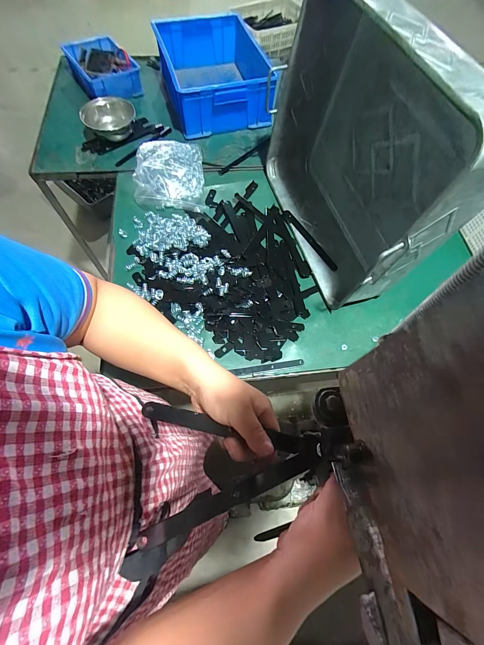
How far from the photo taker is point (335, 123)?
26.29 inches

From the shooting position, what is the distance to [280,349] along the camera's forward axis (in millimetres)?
605

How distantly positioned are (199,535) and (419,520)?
554mm

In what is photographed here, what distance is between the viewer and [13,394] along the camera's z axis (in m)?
0.196

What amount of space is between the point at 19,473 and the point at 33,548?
0.147ft

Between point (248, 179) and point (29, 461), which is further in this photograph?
point (248, 179)

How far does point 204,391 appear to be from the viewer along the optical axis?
1.006 feet

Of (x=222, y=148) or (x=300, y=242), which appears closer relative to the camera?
(x=300, y=242)

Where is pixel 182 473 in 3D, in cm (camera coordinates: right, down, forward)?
(-9.0, 22.9, 42.9)

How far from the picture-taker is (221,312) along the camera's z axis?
2.039 ft

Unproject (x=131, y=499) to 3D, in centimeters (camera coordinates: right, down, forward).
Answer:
(-11.4, 18.3, 29.2)

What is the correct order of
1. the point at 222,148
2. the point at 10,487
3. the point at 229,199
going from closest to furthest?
the point at 10,487 → the point at 229,199 → the point at 222,148

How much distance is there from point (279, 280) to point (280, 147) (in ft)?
1.239

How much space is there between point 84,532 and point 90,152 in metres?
0.911

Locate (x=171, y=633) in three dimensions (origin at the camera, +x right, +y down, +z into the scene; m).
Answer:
(-0.059, 0.258, 0.234)

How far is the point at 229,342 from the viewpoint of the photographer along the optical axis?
23.86 inches

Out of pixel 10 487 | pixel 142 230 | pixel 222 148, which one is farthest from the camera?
pixel 222 148

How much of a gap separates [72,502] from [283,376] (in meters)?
0.437

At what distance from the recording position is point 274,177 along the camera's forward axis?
81.0 centimetres

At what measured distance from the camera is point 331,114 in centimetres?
66.2

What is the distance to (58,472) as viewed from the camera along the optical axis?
20.8 centimetres

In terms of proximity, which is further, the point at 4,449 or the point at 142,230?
the point at 142,230

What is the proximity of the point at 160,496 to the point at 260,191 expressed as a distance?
28.94 inches
